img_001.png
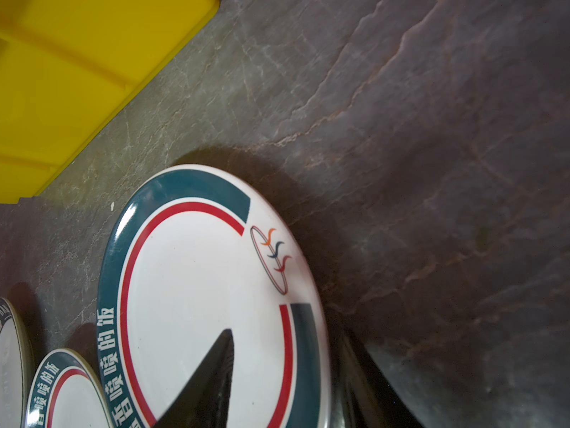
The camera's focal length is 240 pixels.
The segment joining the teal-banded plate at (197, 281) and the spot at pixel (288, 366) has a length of 2.8 inches.
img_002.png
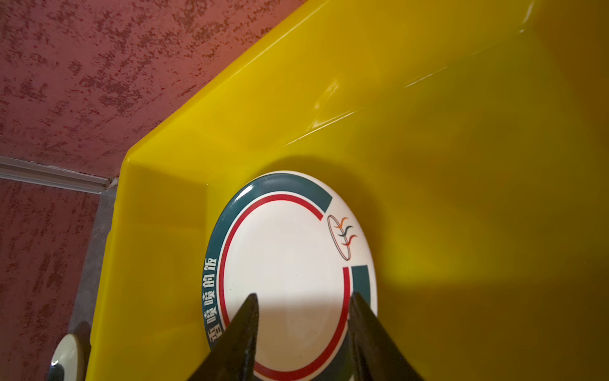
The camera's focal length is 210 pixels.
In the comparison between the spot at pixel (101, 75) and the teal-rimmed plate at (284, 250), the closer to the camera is the teal-rimmed plate at (284, 250).
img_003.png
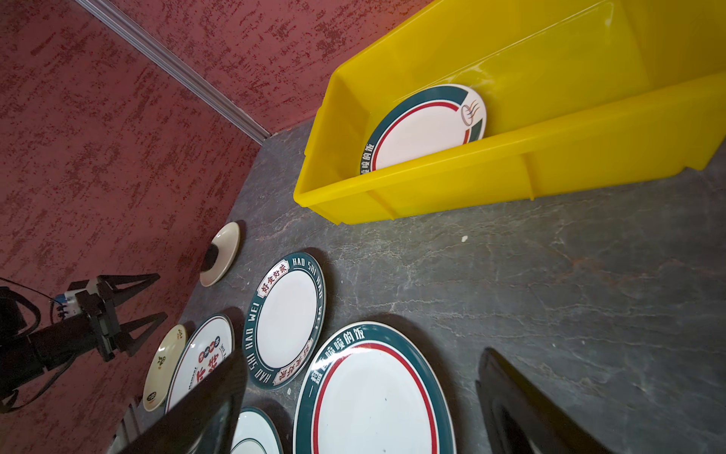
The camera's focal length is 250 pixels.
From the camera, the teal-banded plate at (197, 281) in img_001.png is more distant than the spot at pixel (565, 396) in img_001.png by 2.8 inches.
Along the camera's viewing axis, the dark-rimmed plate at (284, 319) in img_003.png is 15.4 inches out.
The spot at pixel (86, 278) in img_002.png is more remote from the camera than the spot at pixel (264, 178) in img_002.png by 10.5 inches.
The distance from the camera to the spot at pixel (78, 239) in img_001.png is 9.4 inches.
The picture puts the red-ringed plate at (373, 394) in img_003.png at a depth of 10.2 inches.
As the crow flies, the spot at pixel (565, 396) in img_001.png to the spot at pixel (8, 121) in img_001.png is 13.4 inches.
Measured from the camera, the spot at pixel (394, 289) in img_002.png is 5.8 inches away.
